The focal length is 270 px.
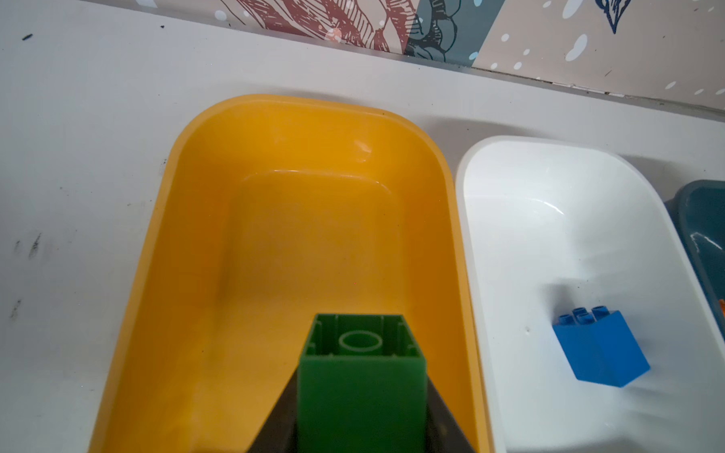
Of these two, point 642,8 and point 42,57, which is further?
point 642,8

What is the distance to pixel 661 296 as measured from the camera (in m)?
0.195

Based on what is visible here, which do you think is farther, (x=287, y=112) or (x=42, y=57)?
(x=42, y=57)

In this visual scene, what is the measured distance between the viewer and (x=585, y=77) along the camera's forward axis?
35.1 cm

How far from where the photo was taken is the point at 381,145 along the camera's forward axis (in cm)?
19.5

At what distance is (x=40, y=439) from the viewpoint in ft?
0.484

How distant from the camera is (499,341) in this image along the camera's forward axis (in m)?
0.209

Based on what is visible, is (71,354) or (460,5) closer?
(71,354)

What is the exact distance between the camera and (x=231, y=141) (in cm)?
17.6

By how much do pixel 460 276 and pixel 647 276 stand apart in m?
0.162

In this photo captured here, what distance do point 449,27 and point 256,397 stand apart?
37.0cm

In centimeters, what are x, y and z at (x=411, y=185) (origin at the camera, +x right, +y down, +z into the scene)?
(3.6, -2.9, 20.4)

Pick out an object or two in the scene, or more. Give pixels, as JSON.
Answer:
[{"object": "green brick", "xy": [361, 360]}]

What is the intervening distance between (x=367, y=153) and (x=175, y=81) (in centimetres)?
18.2

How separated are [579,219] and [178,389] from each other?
32.3 cm

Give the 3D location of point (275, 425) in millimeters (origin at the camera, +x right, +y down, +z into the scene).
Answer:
(-21, 46, 68)

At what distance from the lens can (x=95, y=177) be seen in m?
0.194

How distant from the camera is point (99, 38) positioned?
0.754 feet
